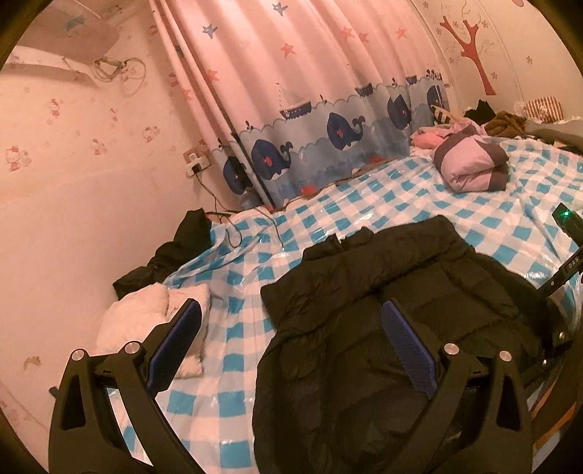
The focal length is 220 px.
### Between the surface at [419, 69] and the surface at [419, 210], which is further from where the shot was taken?
surface at [419, 69]

### Which would the camera see as farther away: the surface at [195, 389] or the surface at [276, 58]?
surface at [276, 58]

### The surface at [392, 174] closer than 200 centimetres to the lens? True or false?
true

### Depth check: which is nearer the camera, the surface at [329, 151] or the surface at [257, 214]?
surface at [257, 214]

### Measure the surface at [276, 58] to the surface at [419, 210], straight line. [cm] Just the number.
107.7

### So how far is the surface at [392, 174] from the surface at [419, 69], in cm? Just the number.
100.2

